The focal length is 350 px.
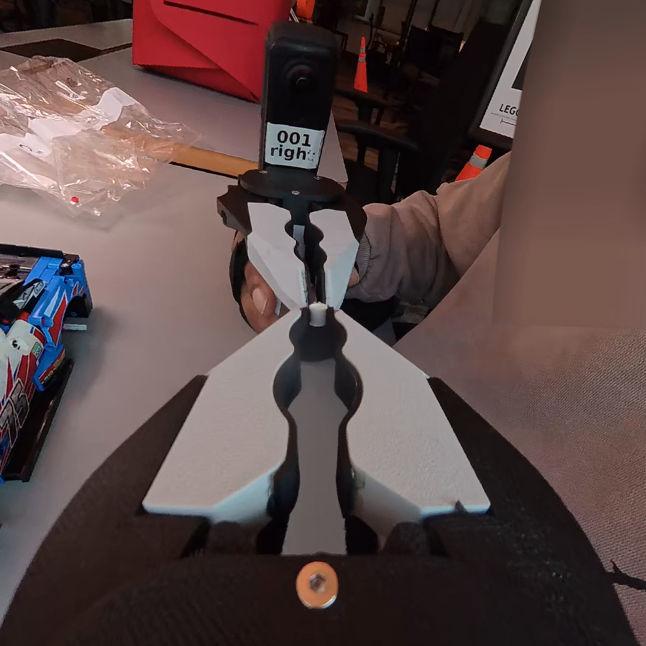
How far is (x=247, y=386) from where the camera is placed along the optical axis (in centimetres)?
9.1

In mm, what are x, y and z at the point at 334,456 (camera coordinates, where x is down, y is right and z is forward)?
(108, 8, 276)

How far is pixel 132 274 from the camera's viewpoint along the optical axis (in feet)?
1.240

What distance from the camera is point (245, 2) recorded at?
770mm

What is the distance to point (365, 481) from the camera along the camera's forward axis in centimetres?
6.7

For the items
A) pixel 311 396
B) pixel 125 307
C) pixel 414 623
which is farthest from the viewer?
pixel 125 307

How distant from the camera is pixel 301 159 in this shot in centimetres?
26.5

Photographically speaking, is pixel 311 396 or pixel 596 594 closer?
pixel 596 594

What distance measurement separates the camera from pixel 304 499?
245 millimetres

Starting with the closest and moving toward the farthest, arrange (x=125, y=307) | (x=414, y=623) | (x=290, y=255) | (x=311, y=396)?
(x=414, y=623)
(x=290, y=255)
(x=311, y=396)
(x=125, y=307)

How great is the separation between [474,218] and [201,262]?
30.5 cm

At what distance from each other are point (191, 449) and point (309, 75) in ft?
0.757

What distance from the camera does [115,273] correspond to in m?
0.373

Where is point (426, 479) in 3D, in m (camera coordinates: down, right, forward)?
(0.031, 0.020, 0.068)

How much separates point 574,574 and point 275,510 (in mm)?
52

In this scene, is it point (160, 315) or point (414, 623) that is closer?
point (414, 623)

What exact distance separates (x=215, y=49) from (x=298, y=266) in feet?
2.833

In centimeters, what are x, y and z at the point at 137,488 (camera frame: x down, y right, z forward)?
(3.2, -3.6, 6.5)

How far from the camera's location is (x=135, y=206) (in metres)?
0.481

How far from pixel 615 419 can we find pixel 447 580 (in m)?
0.175

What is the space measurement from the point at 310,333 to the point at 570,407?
19.8cm

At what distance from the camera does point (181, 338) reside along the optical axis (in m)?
0.328

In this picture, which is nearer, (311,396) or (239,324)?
(311,396)
